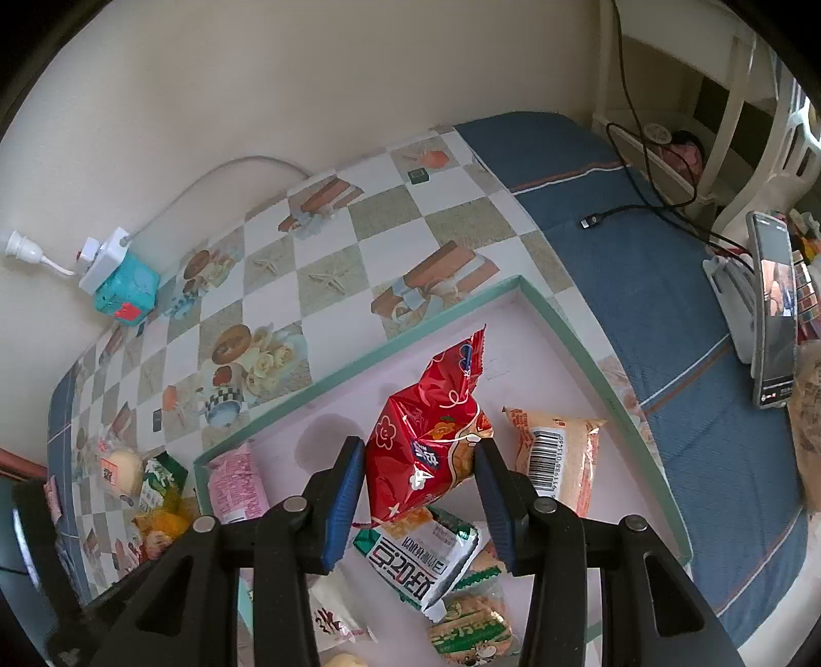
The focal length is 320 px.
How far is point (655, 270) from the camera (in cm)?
21.3
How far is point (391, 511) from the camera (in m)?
0.098
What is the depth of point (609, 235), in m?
0.233
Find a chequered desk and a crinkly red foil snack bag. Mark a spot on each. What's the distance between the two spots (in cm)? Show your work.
Chequered desk: pixel (329, 247), depth ≈ 28.6 cm
Crinkly red foil snack bag: pixel (429, 436), depth ≈ 10.5 cm
Gap in the image plane ≈ 16.4 cm
Depth gap = 28.6 - 10.5 = 18.1 cm
Straight-line distance = √(gap in the image plane² + depth gap²) = √(16.4² + 18.1²) = 24.4 cm
